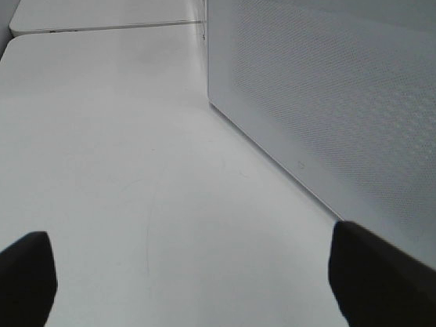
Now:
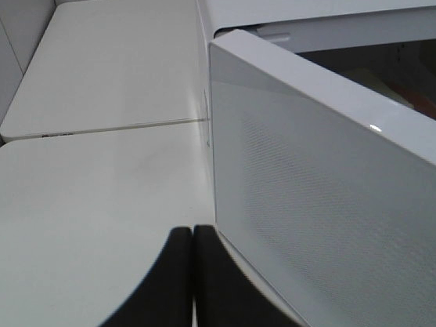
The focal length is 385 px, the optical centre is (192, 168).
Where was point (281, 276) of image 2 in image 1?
[260, 129]
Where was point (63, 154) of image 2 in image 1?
[70, 46]
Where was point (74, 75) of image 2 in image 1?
out of view
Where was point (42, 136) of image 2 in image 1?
[50, 32]
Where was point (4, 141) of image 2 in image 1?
[14, 35]
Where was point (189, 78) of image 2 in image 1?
out of view
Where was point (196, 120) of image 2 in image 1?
[193, 22]
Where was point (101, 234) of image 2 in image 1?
[106, 106]
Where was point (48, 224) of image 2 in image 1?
[59, 99]
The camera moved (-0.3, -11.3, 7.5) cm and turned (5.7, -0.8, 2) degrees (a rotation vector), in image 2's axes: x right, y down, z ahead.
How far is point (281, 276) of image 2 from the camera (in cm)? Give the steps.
In image 1: (260, 129)
Lens distortion: small
Without the rotation = (260, 129) rotated by (-5.7, 0.8, -2) degrees = (264, 165)
Disparity in y = 165 - 276 = -111 px
Pixels from centre = 165 - 168 = -3 px
Depth = (focal length · move down - pixels from centre · move ahead) / disparity = (385 · (-11.3) - (-3) · 7.5) / (-111) = (-4350.5 - (-22.5)) / (-111) = -4328 / (-111) = 39.0 cm
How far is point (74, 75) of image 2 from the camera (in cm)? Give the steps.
In image 1: out of view, so can't triangulate
Estimated depth ≈ 80.0 cm
